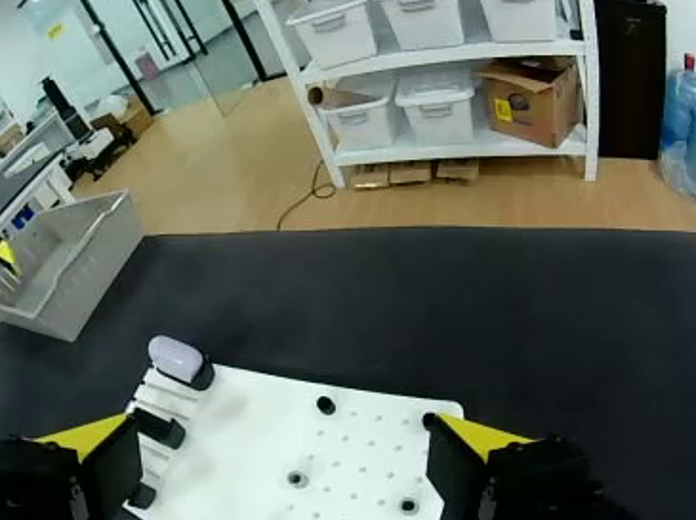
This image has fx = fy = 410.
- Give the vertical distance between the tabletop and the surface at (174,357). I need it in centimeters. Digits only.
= 6
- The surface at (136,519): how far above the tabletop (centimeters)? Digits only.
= 0
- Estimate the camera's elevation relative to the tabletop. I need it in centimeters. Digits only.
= 27
